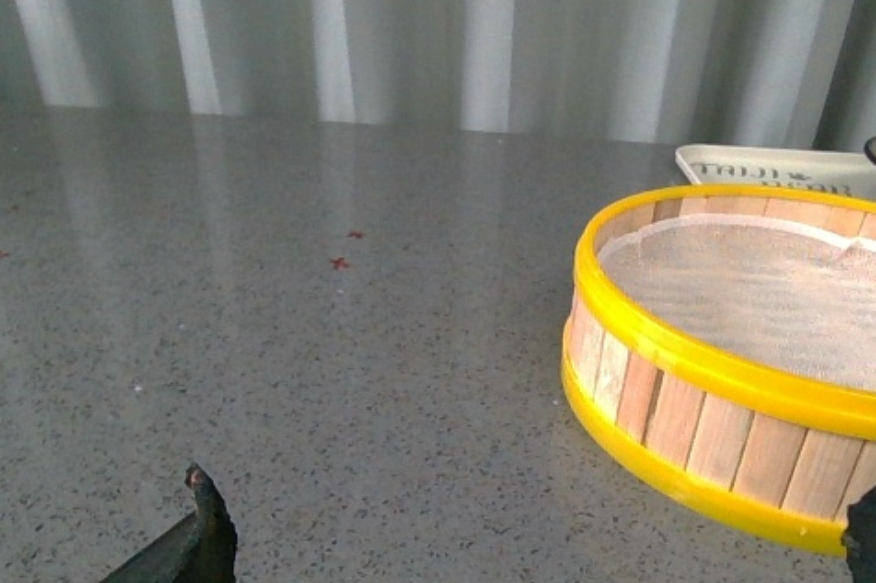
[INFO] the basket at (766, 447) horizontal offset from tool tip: right: 94 mm
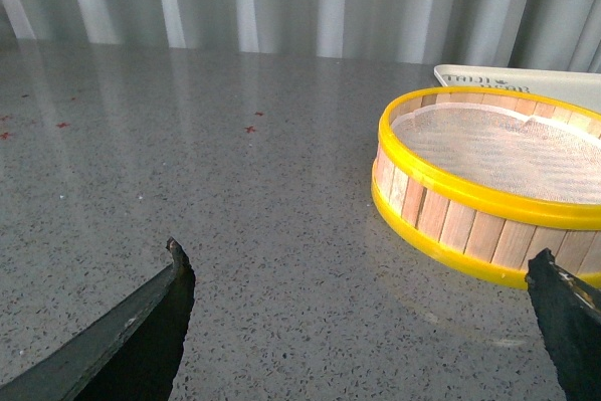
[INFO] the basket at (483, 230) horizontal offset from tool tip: right: 94 mm
